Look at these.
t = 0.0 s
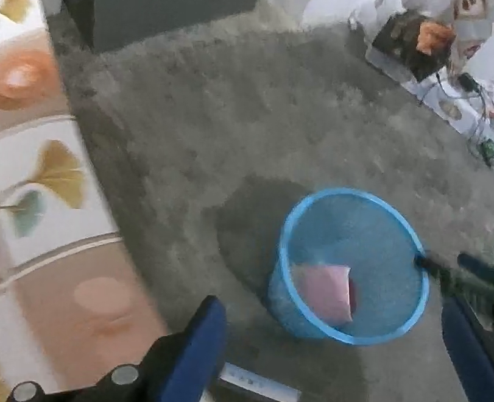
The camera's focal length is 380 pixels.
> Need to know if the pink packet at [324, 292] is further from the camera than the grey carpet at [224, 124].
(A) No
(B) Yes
(A) No
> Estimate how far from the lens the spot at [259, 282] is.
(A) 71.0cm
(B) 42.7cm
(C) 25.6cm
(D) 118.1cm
(A) 71.0cm
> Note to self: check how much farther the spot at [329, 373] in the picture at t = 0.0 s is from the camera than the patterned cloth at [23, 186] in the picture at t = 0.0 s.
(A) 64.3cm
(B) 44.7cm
(B) 44.7cm
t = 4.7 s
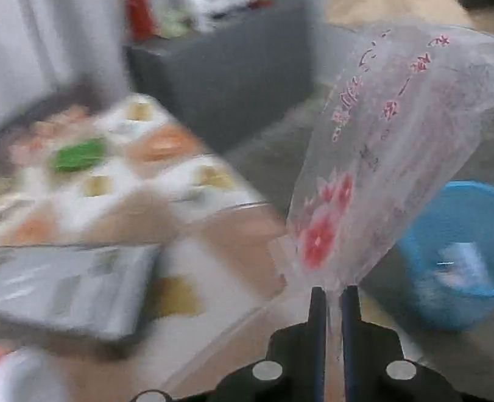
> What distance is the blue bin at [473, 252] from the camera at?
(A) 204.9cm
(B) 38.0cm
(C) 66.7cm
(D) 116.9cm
(C) 66.7cm
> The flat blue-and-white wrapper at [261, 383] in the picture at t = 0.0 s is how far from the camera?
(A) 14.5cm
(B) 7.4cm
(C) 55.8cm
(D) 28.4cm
(C) 55.8cm
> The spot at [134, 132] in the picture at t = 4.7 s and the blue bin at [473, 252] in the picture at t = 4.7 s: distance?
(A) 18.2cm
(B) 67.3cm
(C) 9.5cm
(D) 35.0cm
(B) 67.3cm
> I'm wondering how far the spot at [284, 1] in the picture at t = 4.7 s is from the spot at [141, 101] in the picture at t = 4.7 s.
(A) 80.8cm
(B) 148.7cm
(A) 80.8cm
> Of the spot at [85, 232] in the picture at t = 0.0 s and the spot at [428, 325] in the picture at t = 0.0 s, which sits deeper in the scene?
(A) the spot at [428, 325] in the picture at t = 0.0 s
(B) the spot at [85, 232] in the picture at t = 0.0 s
(A) the spot at [428, 325] in the picture at t = 0.0 s
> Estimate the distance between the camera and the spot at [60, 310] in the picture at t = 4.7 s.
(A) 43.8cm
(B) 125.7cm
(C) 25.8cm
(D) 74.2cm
(C) 25.8cm
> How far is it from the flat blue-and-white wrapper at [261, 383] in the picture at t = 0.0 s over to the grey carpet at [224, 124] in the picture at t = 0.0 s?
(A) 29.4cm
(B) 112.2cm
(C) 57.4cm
(C) 57.4cm
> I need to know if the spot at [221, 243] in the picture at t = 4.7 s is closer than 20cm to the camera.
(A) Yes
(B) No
(B) No
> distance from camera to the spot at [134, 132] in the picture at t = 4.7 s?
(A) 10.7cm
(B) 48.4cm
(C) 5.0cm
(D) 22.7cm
(B) 48.4cm
